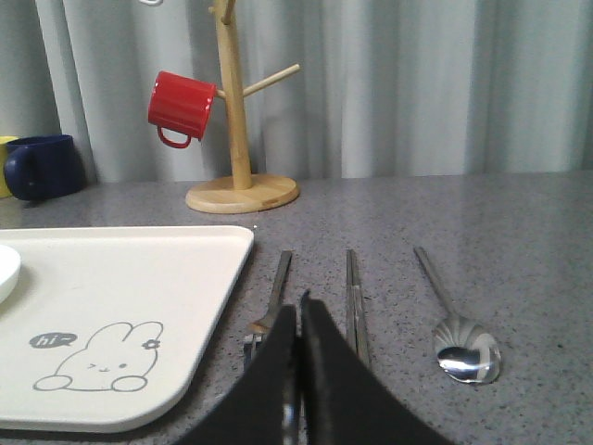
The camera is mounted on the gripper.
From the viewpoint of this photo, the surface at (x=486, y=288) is 13.9 inches away.
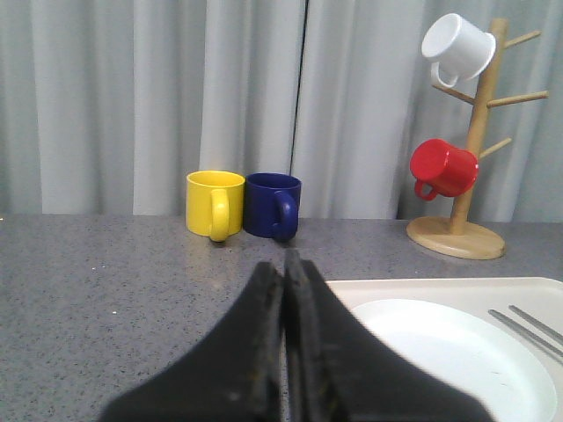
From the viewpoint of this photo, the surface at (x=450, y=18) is 22.3 inches away.
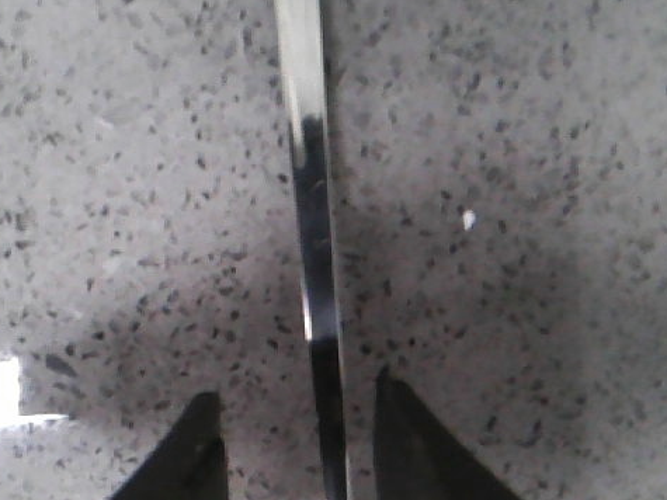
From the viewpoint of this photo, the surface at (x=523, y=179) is 5.6 inches away.
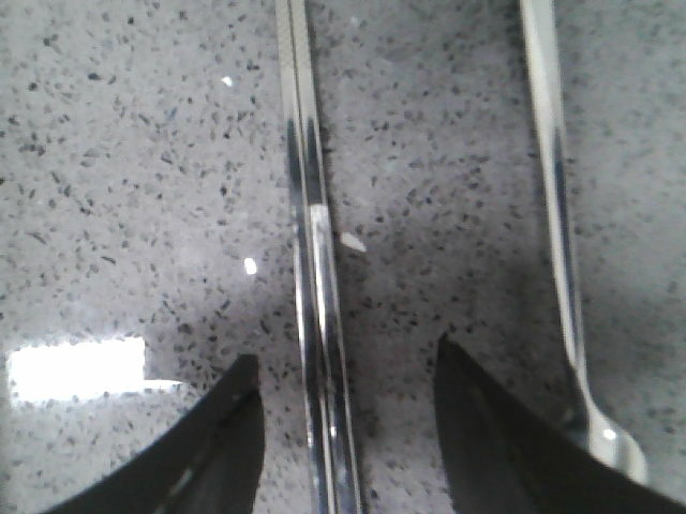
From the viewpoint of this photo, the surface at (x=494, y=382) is 3.7 inches away.
